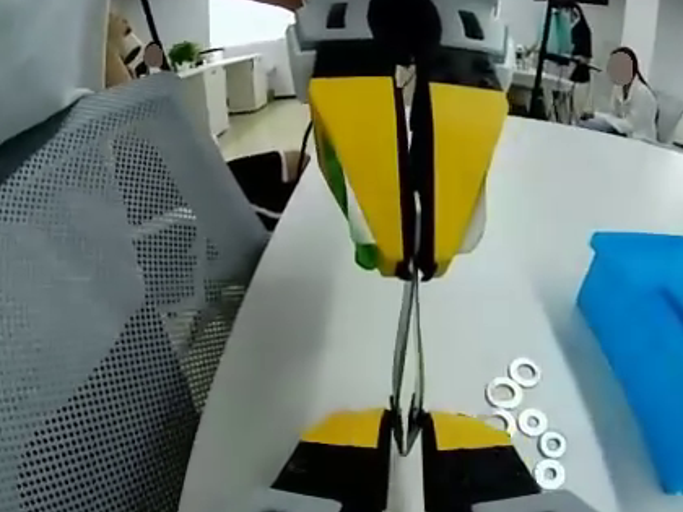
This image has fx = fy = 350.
Checking: how far is the spot at pixel (530, 34) from my camera right now (m)?
Answer:
2.96
need distance the spot at pixel (540, 351) to the spot at pixel (186, 69)
I need it in m.
Answer:
3.87
For this photo, is the spot at pixel (122, 355) or the spot at pixel (186, 69) closer to the camera?
Answer:
spot at pixel (122, 355)
